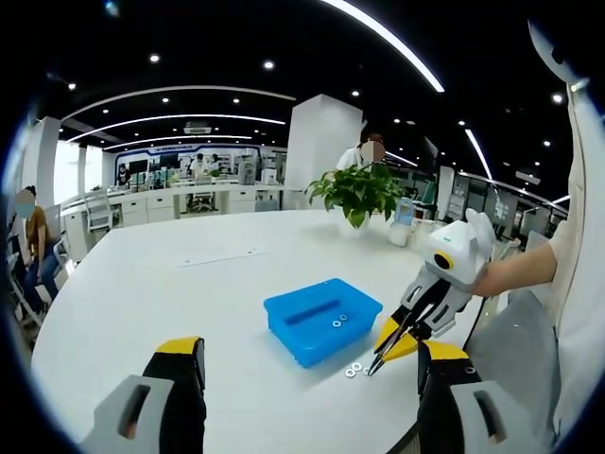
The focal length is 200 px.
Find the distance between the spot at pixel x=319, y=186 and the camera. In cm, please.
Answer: Looks like 79.6 cm.
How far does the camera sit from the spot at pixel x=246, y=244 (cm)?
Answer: 65.8 cm from the camera.
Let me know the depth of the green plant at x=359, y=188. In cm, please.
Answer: It's 69.6 cm away.
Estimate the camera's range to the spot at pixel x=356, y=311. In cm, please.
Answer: It's about 35.8 cm away.
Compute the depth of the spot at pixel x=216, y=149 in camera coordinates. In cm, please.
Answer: Roughly 471.9 cm.
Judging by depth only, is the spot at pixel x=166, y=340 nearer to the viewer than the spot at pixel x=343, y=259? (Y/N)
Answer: Y
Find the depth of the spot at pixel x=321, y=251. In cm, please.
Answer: The camera is 67.0 cm from the spot at pixel x=321, y=251.
